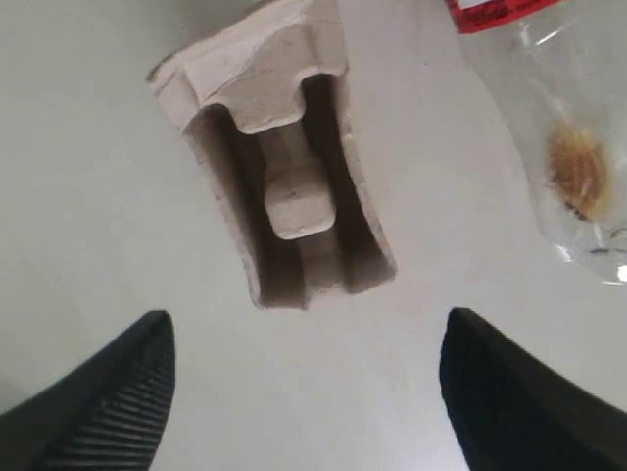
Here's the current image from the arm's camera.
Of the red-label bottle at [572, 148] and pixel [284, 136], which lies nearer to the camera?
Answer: Pixel [284, 136], by the look of it.
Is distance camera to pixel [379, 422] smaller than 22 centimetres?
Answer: no
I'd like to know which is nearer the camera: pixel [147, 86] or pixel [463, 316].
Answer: Pixel [463, 316] is closer to the camera.
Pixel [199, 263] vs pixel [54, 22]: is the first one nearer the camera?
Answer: no
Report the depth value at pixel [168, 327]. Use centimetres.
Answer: Somewhere near 11.0 centimetres.
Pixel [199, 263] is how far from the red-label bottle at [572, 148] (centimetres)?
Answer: That's roughly 19.4 centimetres.
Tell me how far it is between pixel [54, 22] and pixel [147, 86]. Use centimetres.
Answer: Straight line: 4.5 centimetres.
